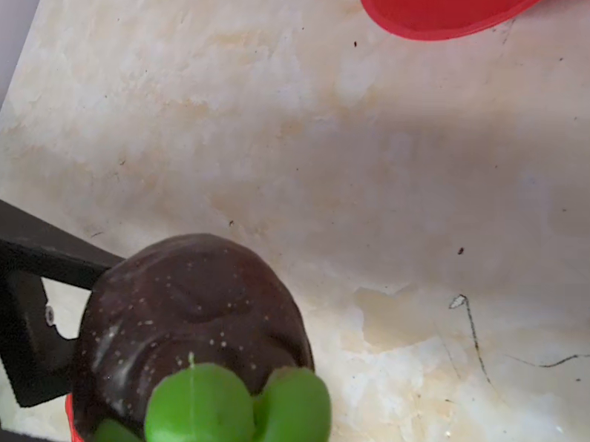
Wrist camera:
How far does the camera sit from the point at (21, 2)?
[1] 347 mm [2] 623 mm
=> 2
Okay, the point at (165, 272) versus the point at (327, 370): which one's closer to the camera?
[1] the point at (165, 272) [2] the point at (327, 370)
=> 1
how far away is the point at (534, 270) from the camera in this shot
[1] 725 mm [2] 393 mm [3] 213 mm [4] 1339 mm
=> 3
The point at (224, 406) closer than the point at (159, 42)?
[1] No [2] Yes
=> 2
Estimate the true distance between the point at (159, 42) and the point at (224, 406).
[1] 375 mm [2] 205 mm
=> 1
Give the depth of the point at (257, 318) relative to the camera.
[1] 514 mm [2] 238 mm [3] 110 mm
=> 3
